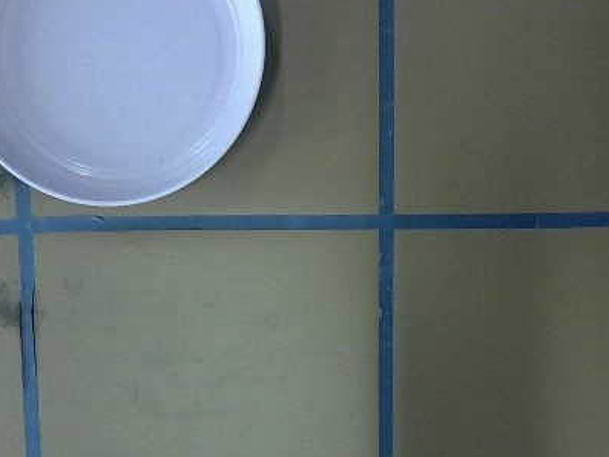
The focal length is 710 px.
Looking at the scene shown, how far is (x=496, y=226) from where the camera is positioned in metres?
0.454

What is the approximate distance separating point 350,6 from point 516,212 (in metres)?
0.169

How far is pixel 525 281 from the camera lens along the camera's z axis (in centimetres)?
45.5

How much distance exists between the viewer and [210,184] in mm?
470

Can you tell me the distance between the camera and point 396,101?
45.6 cm

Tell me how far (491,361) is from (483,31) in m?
0.213

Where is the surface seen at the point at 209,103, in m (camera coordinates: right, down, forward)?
(-0.061, -0.080, 0.464)

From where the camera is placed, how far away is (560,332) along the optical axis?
0.454 metres

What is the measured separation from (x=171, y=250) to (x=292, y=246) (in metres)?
0.080

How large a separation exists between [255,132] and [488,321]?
0.196 meters

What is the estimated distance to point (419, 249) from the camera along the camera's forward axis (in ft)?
1.508

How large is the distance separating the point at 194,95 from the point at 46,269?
0.152 meters

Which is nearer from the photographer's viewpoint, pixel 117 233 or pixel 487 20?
pixel 487 20

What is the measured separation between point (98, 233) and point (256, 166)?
0.114 meters

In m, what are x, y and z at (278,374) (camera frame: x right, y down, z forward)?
(-0.017, 0.098, 0.473)

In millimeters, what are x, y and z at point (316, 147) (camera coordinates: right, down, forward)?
(8, -52, 462)

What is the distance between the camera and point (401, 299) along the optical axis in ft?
1.517

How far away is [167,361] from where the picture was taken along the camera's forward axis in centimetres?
47.9

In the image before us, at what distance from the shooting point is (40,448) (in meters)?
0.490
